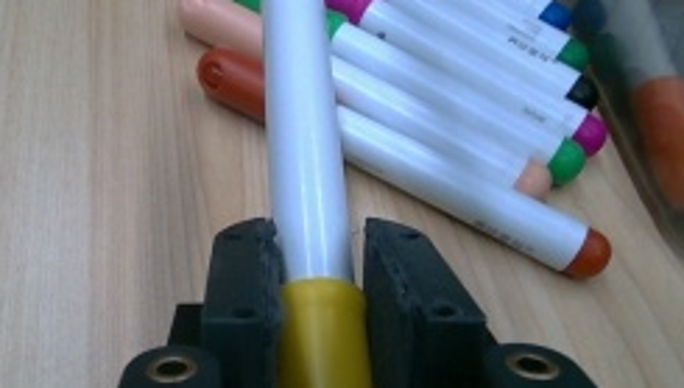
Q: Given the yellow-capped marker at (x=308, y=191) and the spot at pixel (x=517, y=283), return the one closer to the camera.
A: The yellow-capped marker at (x=308, y=191)
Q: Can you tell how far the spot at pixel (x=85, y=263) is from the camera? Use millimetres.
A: 160 mm
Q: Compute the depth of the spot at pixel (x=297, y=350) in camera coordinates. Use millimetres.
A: 89 mm
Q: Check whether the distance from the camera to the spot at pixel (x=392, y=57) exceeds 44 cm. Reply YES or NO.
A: NO
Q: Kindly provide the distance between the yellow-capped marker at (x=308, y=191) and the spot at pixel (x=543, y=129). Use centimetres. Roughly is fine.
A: 12 cm
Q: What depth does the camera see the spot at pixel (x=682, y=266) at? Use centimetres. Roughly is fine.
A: 20 cm
